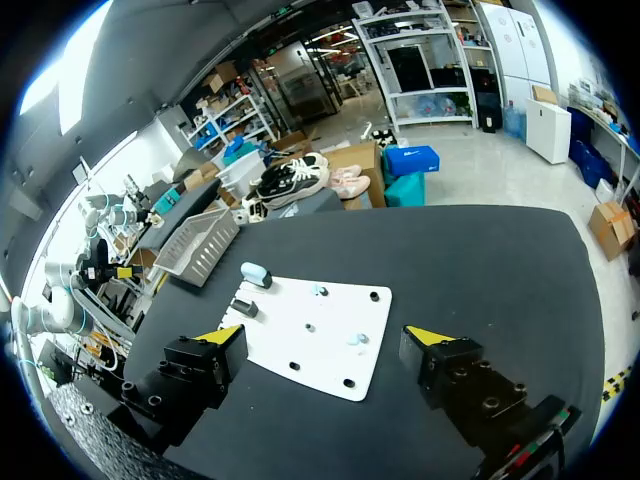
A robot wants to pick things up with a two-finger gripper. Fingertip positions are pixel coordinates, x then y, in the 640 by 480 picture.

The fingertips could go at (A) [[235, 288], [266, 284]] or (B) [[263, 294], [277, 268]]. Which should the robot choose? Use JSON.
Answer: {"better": "B", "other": "finger_hits_object"}

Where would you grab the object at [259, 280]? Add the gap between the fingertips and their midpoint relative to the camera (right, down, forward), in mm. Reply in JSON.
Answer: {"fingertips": [[250, 292], [267, 264]], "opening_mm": 63, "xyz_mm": [-119, 50, 372]}

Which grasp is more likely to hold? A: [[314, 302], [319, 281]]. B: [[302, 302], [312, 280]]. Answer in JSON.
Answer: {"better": "A", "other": "misses"}

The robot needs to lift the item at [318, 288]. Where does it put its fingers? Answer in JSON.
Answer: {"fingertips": [[316, 301], [324, 282]]}

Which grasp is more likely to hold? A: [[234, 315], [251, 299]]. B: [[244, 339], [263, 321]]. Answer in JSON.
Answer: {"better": "A", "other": "misses"}

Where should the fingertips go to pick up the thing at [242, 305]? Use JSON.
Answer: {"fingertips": [[240, 325], [255, 295]]}

